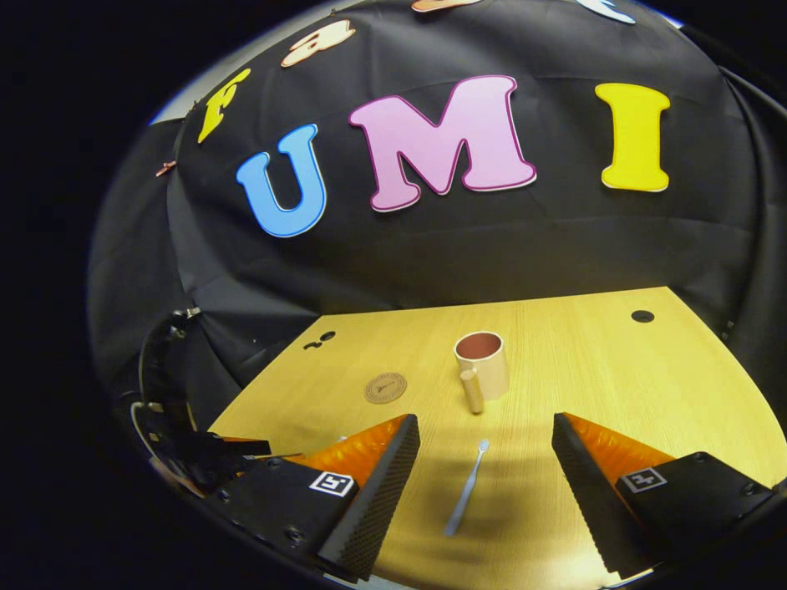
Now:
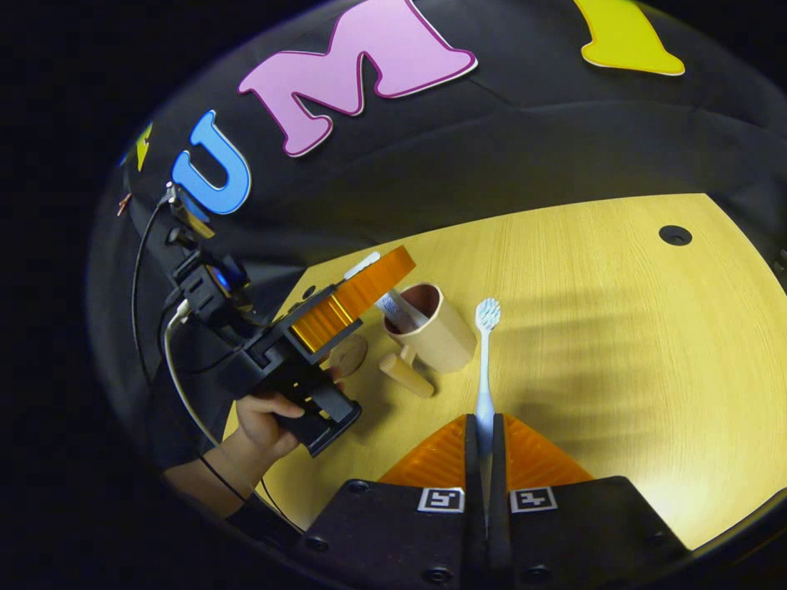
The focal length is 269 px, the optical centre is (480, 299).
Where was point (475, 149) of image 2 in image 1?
[513, 246]
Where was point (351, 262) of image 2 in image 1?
[374, 319]
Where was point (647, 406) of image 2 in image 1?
[636, 412]
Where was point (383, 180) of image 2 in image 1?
[436, 254]
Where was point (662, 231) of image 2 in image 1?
[634, 314]
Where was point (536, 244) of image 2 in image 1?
[545, 321]
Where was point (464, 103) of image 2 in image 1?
[517, 211]
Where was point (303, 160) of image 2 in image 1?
[382, 216]
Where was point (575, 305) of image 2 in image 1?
[577, 358]
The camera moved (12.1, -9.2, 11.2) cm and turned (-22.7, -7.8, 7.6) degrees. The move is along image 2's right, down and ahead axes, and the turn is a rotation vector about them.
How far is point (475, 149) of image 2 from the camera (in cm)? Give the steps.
Same point in image 1: (513, 246)
Lens distortion: too large to triangulate
Estimated depth ~ 36.1 cm
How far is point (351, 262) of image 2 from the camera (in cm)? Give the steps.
Same point in image 1: (374, 319)
Lens distortion: too large to triangulate
Estimated depth ~ 63.4 cm
